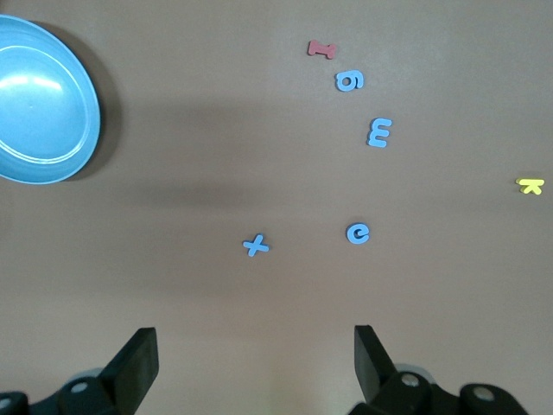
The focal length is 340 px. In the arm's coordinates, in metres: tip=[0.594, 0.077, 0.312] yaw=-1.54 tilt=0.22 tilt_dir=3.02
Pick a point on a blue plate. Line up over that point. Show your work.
Blue plate: at (48, 99)
Spot straight below the gripper: (275, 177)
Offset right in the picture ≈ -0.294 m
Offset up in the picture ≈ 0.107 m
Picture right, in the arm's axes = (cos(yaw), sin(yaw)) = (cos(-1.54), sin(-1.54)) = (0.031, -1.000)
Picture up, in the arm's axes = (-sin(yaw), cos(yaw)) = (1.000, 0.031)
Move = offset right × picture right + offset up × picture up = -0.294 × (0.031, -1.000) + 0.107 × (1.000, 0.031) = (0.098, 0.297) m
New position = tip + move = (0.594, 0.077) + (0.098, 0.297) = (0.692, 0.374) m
Length of the move = √(0.098² + 0.297²) = 0.313 m
Lined up before moving (within 0.02 m)? 0.313 ≥ 0.02, so no
